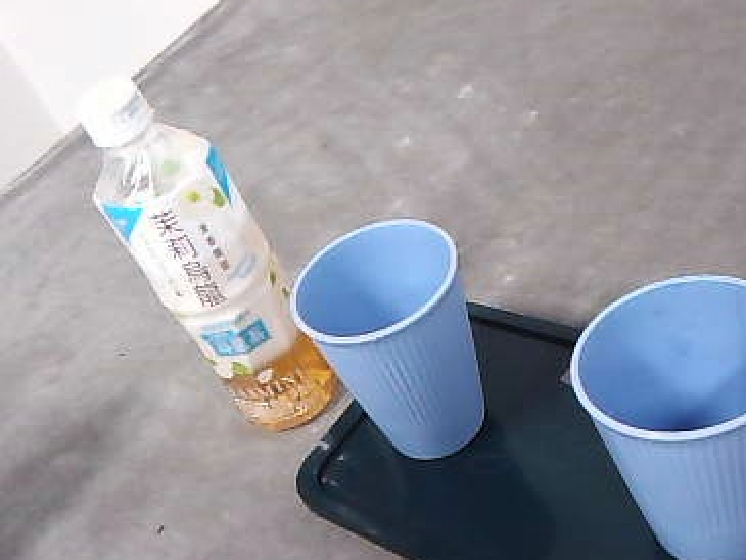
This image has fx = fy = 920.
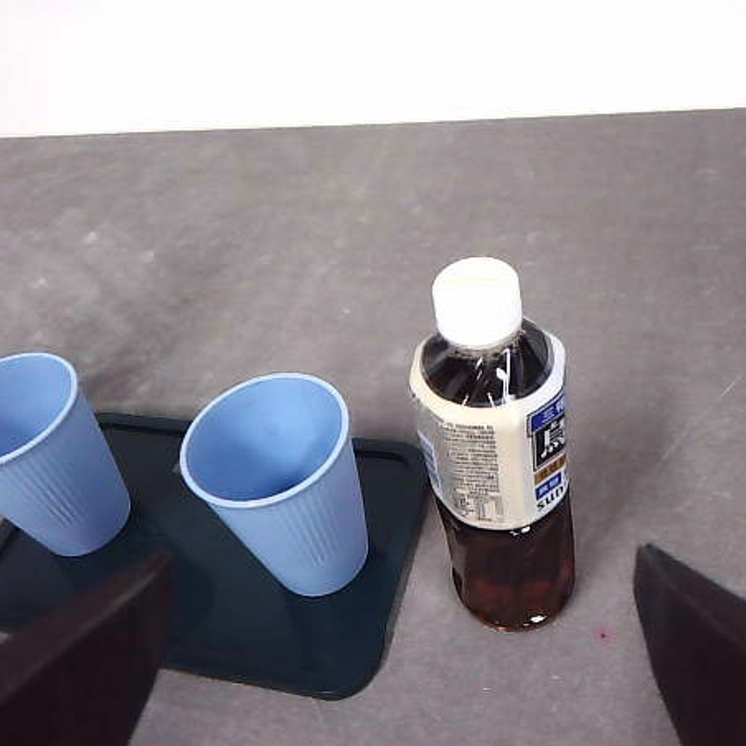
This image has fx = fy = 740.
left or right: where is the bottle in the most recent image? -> Right.
